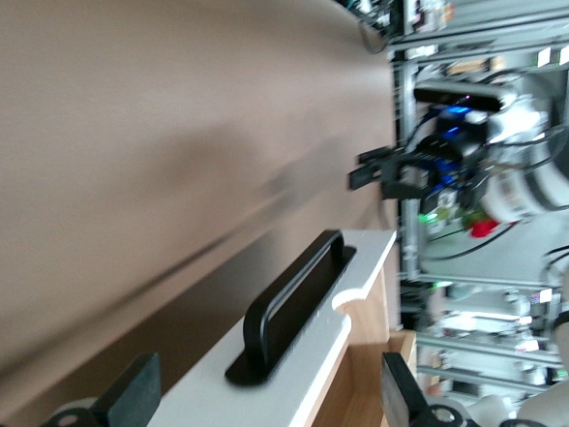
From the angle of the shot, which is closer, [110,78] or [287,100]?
[110,78]

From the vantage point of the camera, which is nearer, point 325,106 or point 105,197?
point 105,197

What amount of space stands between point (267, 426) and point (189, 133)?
0.973 feet

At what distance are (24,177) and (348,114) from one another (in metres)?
0.751

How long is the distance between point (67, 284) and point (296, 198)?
409 mm

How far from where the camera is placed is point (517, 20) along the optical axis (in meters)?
1.152

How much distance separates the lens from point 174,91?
37.2 cm

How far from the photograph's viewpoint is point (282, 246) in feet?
1.939

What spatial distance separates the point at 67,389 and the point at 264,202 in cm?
32.5

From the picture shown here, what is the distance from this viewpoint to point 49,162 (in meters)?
0.264

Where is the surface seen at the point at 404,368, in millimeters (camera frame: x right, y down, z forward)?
(42, 54, 129)

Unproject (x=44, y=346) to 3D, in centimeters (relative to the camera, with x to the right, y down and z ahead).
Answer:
(-16.8, 9.3, 26.3)

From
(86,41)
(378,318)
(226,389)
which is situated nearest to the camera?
(226,389)

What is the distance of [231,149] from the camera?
1.516 ft

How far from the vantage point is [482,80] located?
45.8 cm

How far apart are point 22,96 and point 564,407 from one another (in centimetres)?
91.9

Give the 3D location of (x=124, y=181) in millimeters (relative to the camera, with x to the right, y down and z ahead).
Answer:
(-135, -27, 321)

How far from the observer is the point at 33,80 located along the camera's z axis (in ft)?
0.833

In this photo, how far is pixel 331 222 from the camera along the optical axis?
2.618ft

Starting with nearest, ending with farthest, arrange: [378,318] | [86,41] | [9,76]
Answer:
[9,76] < [86,41] < [378,318]

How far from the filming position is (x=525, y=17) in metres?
1.131

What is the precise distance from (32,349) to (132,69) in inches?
9.06

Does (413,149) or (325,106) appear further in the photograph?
(325,106)
